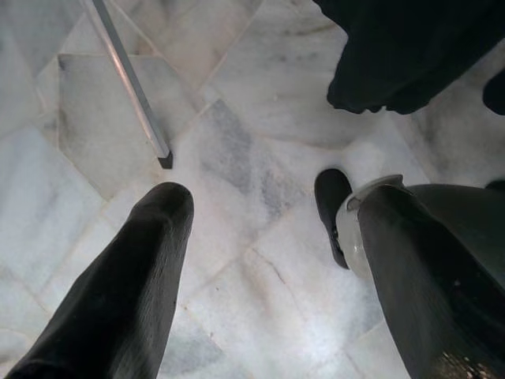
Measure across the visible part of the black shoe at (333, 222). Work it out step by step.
True span ~ 16.4 cm
Edges: (333, 169), (333, 256)
Span in pixels = 256 - 169 = 87 px
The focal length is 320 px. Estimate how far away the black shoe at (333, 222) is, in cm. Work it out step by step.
Depth = focal length * true span / span in pixels = 320 * 16.4 / 87 = 60.3 cm
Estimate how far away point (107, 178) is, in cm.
66.0
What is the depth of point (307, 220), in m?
0.603
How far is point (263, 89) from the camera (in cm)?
59.8
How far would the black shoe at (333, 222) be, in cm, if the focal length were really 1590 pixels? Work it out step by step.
Depth = focal length * true span / span in pixels = 1590 * 16.4 / 87 = 299.7 cm
